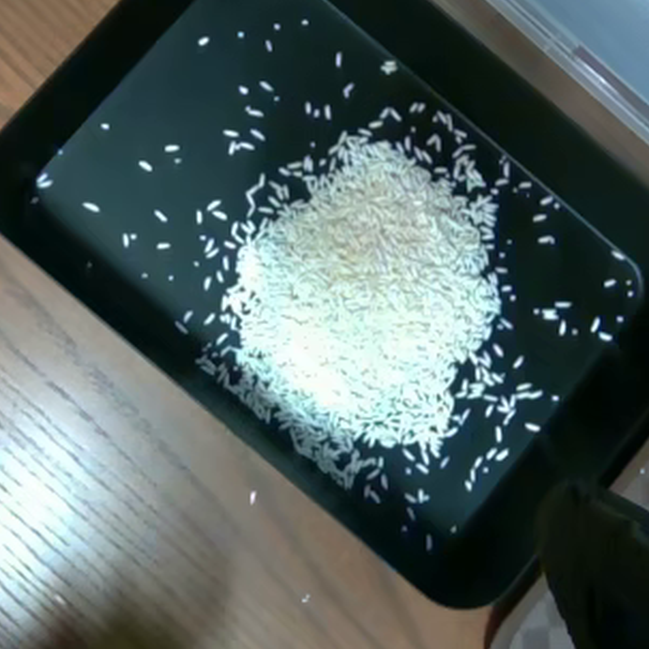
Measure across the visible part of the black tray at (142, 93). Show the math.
Real span ≈ 19.6 cm
Edges: (215, 412), (509, 69)
Apparent span = √((509 - 215)² + (412 - 69)²) = 452 px
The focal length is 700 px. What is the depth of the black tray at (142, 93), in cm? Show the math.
Depth = focal length · real span / apparent span = 700 · 19.6 / 452 = 30.4 cm
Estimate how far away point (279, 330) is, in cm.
30.9
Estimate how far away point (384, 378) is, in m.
0.310
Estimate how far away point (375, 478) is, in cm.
30.8
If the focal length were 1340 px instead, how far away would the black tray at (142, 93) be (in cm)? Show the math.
Depth = focal length · real span / apparent span = 1340 · 19.6 / 452 = 58.1 cm
